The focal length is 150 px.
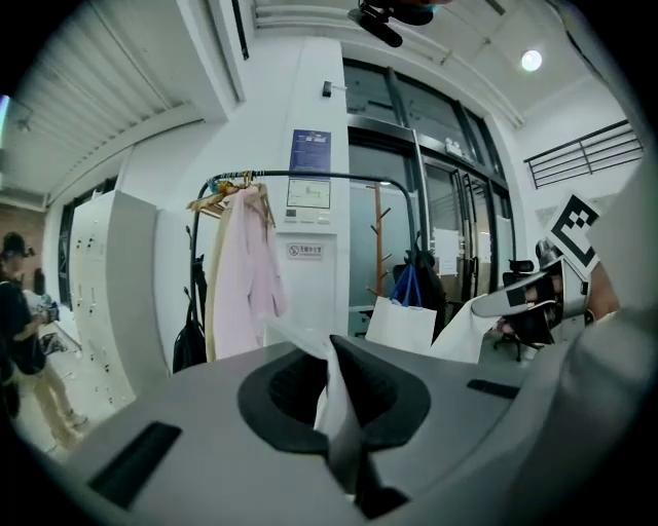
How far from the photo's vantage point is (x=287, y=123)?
99.9 cm

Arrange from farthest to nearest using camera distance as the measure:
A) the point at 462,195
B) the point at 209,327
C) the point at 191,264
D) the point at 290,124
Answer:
1. the point at 462,195
2. the point at 290,124
3. the point at 191,264
4. the point at 209,327

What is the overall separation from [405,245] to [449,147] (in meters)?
1.62

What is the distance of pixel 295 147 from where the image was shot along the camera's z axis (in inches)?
39.74

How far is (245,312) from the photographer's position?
0.38 metres

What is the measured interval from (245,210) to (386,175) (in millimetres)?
1675

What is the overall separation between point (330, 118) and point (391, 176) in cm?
91.2

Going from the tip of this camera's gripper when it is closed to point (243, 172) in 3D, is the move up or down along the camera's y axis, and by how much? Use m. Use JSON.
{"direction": "up", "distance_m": 0.464}

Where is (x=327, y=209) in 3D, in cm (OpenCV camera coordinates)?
(-0.1, -36.6, 105.0)

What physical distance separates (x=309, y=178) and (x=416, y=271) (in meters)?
0.91

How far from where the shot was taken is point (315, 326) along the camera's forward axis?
1.08 metres

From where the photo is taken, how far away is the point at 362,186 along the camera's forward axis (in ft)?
4.90

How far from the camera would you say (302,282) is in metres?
1.07

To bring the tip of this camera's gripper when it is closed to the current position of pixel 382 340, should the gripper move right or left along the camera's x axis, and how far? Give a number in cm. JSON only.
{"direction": "right", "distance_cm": 25.7}

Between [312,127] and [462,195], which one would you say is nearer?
[312,127]

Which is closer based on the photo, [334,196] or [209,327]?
[209,327]

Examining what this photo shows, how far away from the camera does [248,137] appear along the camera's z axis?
0.96m

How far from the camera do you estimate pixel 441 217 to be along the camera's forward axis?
161.9 cm

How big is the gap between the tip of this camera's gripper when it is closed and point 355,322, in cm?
160.0

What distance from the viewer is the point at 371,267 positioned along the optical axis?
4.951ft

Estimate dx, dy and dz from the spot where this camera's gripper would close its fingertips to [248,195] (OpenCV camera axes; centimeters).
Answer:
(-25.9, -26.2, 33.1)

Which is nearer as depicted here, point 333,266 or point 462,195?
point 333,266

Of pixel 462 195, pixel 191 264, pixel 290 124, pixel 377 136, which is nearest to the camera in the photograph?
pixel 191 264

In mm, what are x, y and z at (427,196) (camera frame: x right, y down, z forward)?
(1127, -737, 1517)

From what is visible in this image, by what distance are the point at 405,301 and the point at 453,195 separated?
2023 millimetres

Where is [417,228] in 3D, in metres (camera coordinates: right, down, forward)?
(1.001, -0.367, 1.569)

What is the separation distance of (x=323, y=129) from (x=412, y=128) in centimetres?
133.7
